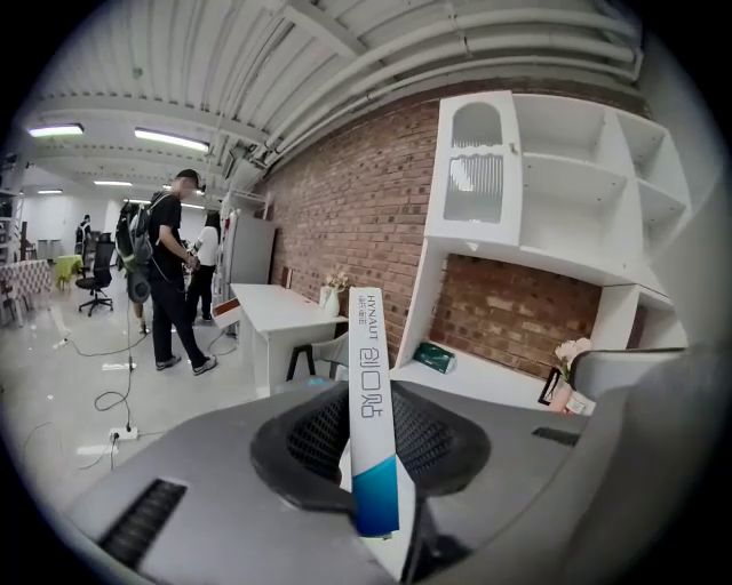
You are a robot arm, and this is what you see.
Say which is nearer to the lens: pixel (x=500, y=322) or pixel (x=448, y=302).
Answer: pixel (x=500, y=322)
Of the two, pixel (x=378, y=355) and pixel (x=233, y=325), which is closest to the camera?
Answer: pixel (x=378, y=355)
i need the depth for pixel (x=321, y=344)
I need it in centimetres. Just the number.
Answer: 100.7
Please tell me the depth of pixel (x=361, y=192) as seen from the camera. I need it in centimetres. Just the number.
Answer: 118.4
What's the z-distance of pixel (x=390, y=200) from the camera in centimetres? Just the number.
Answer: 103.4
